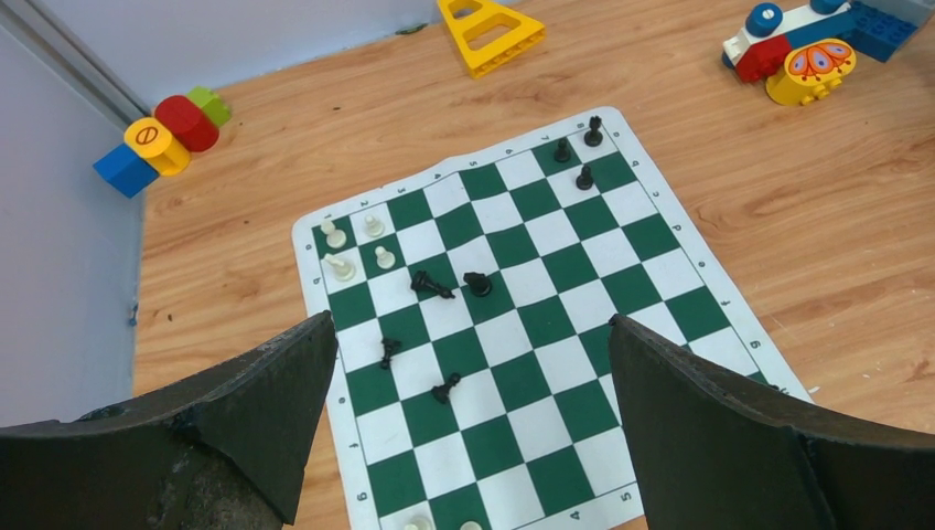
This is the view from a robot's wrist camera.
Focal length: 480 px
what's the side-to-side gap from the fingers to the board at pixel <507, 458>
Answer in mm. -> right 24
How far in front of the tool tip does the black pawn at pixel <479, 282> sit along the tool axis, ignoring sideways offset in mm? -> 155
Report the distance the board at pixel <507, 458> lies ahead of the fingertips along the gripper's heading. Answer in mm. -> 29
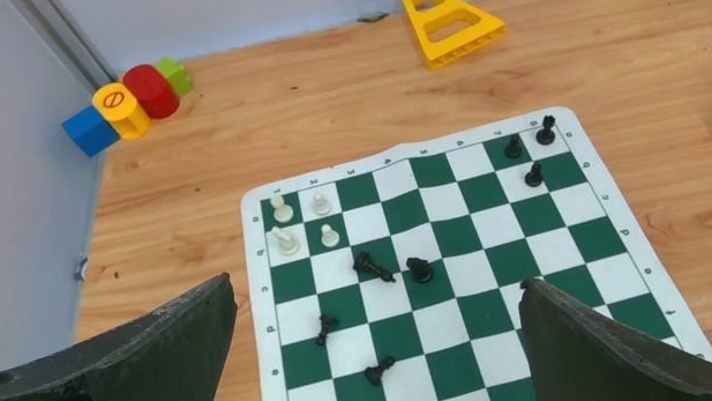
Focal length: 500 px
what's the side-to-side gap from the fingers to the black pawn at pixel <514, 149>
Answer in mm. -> right 125
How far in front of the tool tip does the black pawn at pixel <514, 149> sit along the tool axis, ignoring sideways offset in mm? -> 272
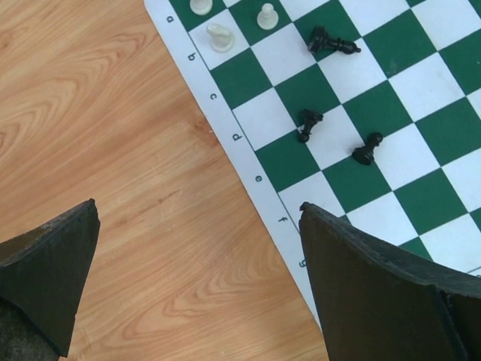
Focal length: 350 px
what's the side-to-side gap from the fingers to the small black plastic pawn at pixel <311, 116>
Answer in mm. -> right 82
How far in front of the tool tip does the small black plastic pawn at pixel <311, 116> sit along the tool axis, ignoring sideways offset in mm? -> 112
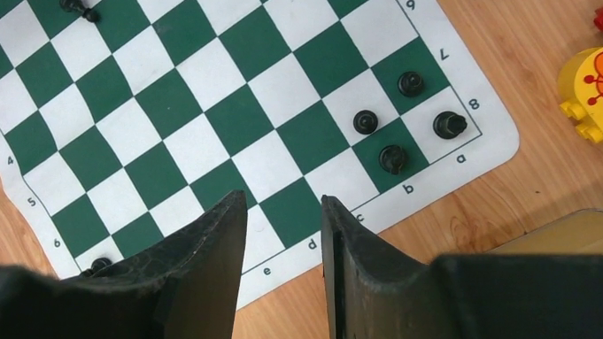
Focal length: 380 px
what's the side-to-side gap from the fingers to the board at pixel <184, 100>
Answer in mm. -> left 73
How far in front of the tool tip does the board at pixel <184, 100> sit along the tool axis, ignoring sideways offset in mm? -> 118
